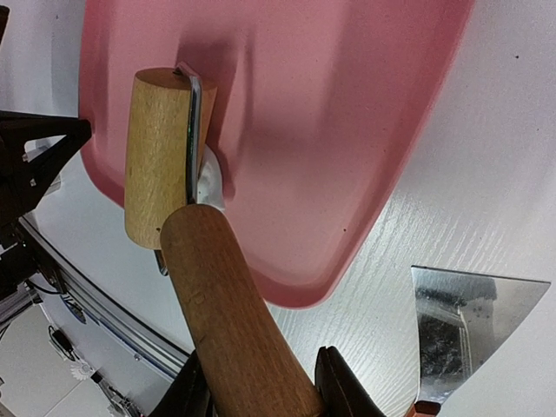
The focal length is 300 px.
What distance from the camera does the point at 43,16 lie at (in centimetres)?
16.8

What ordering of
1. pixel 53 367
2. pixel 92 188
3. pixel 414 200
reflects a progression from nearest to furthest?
pixel 414 200
pixel 92 188
pixel 53 367

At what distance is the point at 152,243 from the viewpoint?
139 mm

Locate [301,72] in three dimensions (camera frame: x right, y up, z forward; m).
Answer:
(0.013, 0.058, 0.118)

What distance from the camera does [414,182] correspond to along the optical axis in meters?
0.119

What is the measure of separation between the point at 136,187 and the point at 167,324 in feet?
0.714

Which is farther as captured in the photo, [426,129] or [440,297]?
[440,297]

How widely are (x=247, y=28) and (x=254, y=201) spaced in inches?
3.49

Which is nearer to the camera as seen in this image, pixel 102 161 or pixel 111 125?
pixel 111 125

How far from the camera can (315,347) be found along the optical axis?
0.199 metres

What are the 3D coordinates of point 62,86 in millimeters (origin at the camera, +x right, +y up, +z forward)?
(-175, 102, 193)

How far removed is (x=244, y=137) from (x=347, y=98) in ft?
0.178

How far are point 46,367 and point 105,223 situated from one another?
1556mm

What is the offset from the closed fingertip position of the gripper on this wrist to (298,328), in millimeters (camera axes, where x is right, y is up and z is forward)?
(16, -32, 102)

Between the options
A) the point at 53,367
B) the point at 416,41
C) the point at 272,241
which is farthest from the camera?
the point at 53,367

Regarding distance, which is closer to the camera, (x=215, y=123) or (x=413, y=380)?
(x=215, y=123)

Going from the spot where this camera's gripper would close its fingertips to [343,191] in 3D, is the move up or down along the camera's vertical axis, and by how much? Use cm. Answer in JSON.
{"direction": "up", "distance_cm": 5.9}

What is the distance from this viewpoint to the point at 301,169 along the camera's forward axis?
140mm

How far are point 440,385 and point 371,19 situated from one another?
227 millimetres

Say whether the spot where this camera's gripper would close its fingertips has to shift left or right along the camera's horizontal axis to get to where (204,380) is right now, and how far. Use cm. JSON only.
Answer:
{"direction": "left", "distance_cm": 2.3}

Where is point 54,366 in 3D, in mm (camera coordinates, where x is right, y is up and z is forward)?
(-1154, -833, 1145)

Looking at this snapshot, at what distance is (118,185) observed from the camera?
210 millimetres

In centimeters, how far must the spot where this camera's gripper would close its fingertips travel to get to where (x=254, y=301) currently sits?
2.8

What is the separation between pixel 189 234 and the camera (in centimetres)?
9.5

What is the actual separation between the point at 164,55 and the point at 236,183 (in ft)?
0.271

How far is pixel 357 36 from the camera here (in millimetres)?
101

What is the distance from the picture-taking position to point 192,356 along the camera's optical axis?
8.2cm
